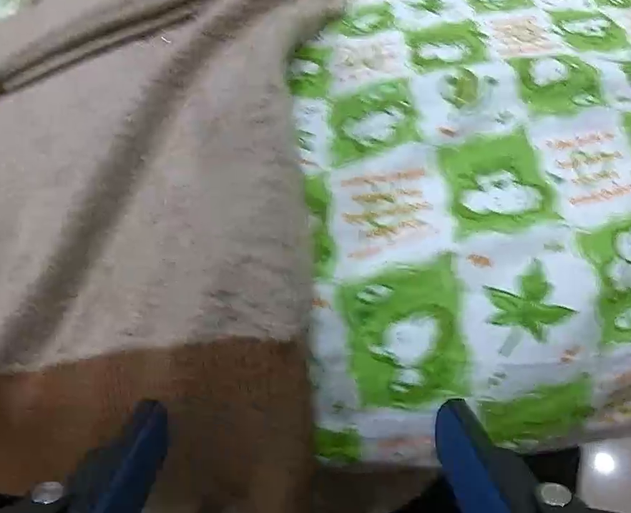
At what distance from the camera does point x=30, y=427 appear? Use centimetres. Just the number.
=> 17.4
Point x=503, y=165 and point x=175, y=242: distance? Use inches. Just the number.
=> 6.0
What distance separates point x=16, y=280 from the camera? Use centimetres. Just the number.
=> 21.7
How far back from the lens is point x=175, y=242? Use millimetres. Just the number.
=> 204
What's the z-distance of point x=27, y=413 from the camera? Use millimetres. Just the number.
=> 178
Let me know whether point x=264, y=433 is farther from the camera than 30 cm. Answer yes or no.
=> no
